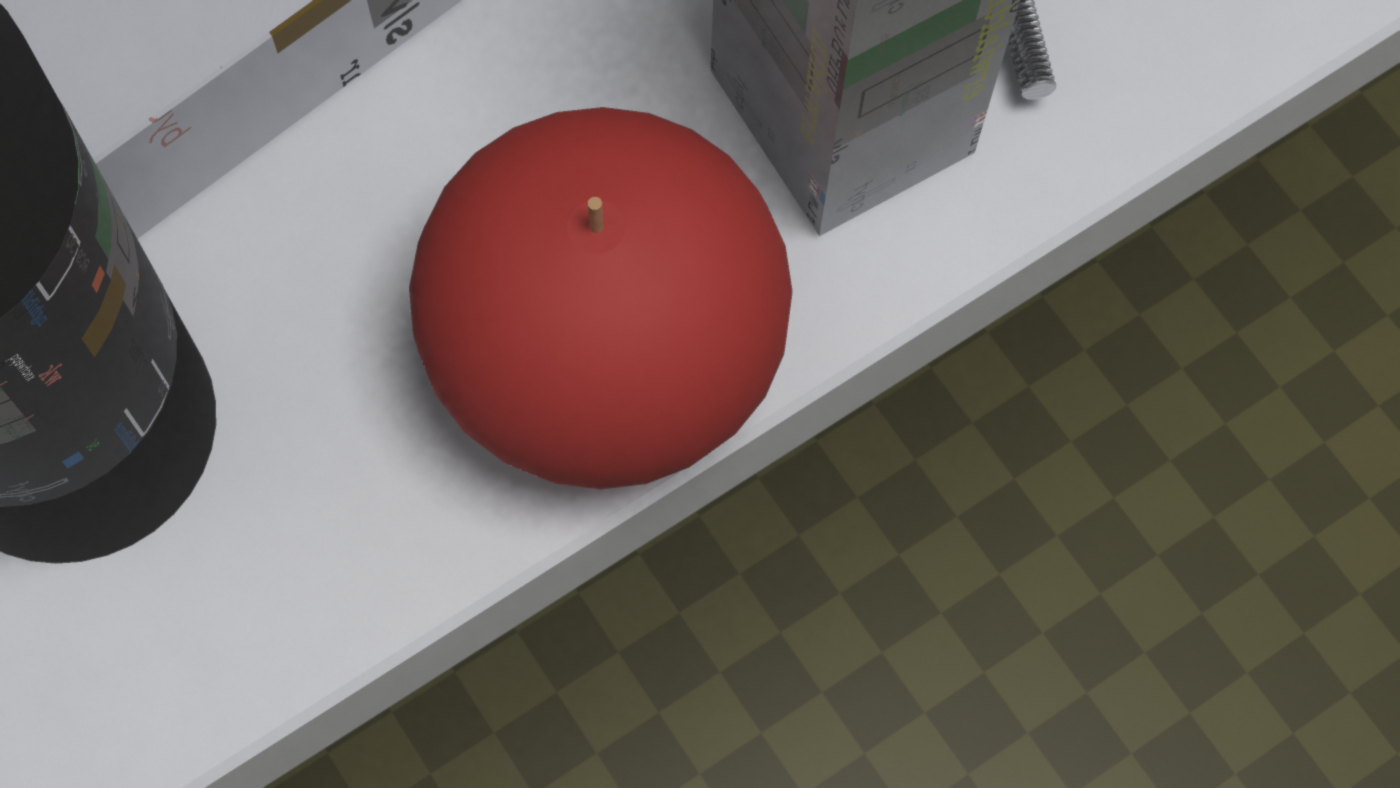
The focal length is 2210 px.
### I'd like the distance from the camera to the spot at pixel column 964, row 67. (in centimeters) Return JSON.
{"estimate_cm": 43.5}

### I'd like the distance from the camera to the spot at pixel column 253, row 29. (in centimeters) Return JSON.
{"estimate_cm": 44.8}

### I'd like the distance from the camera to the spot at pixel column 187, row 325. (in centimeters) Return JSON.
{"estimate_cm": 46.7}

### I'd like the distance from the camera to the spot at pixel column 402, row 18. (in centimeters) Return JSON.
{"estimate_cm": 48.0}

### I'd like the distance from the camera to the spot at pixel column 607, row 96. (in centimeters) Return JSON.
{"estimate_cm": 48.7}

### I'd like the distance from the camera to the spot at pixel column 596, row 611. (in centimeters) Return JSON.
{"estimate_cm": 107.2}

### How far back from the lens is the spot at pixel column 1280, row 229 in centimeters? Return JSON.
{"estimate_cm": 114.7}

